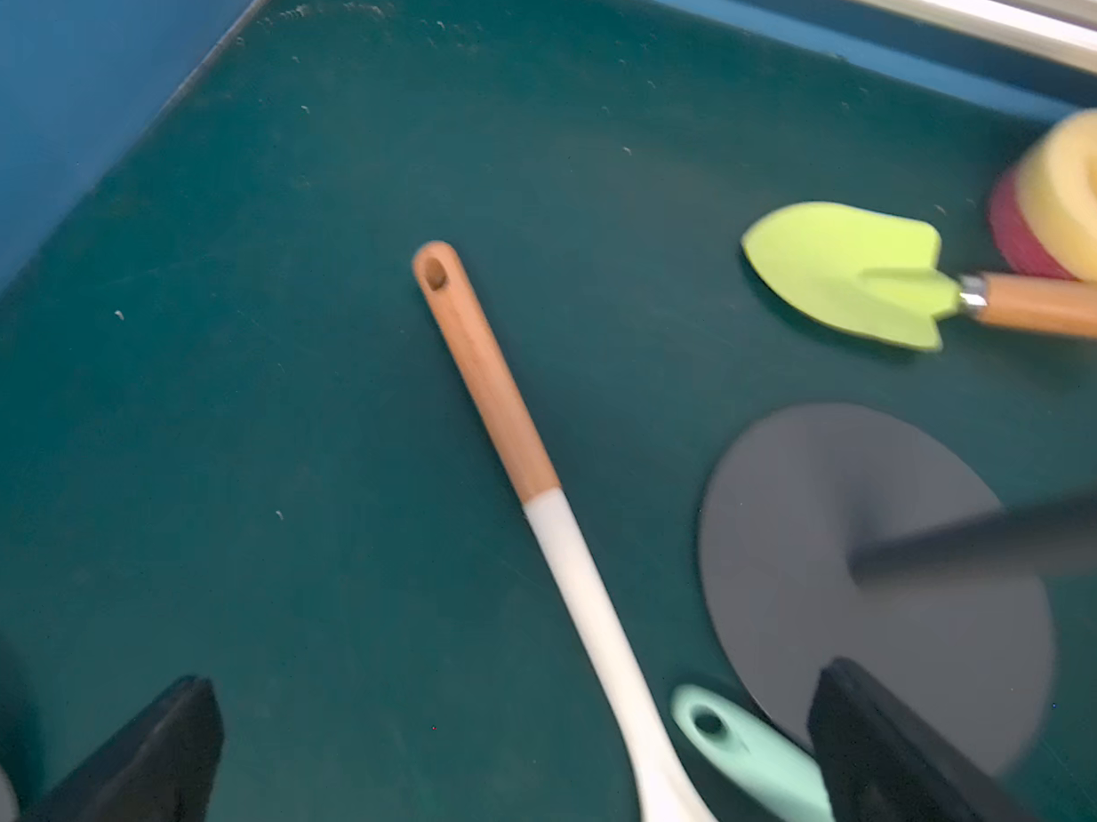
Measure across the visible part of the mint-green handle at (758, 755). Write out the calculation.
Real size ≈ 2.3 cm
Edge pixels: (736, 785), (777, 731)
Size in the image = √((777 − 736)² + (785 − 731)²) = 68 px
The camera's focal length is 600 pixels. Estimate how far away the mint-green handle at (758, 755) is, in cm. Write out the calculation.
Distance = focal length × real size ÷ size in the image = 600 × 2.3 ÷ 68 = 20.3 cm
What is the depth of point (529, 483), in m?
0.239
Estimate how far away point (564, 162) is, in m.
0.334
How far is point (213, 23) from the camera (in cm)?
39.6
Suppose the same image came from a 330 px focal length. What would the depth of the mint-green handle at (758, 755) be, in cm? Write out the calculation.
Distance = focal length × real size ÷ size in the image = 330 × 2.3 ÷ 68 = 11.2 cm
